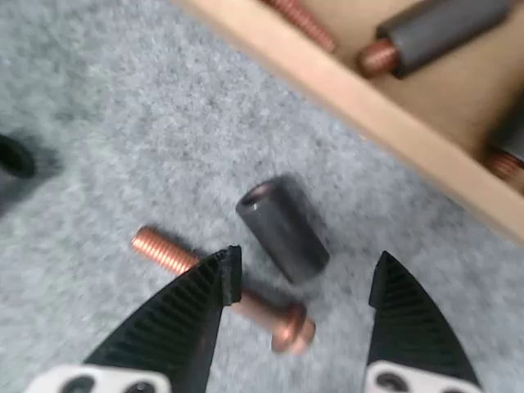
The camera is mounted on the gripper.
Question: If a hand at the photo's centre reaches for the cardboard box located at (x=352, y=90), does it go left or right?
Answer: Right

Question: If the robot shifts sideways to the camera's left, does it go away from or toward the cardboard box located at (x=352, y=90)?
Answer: Away from

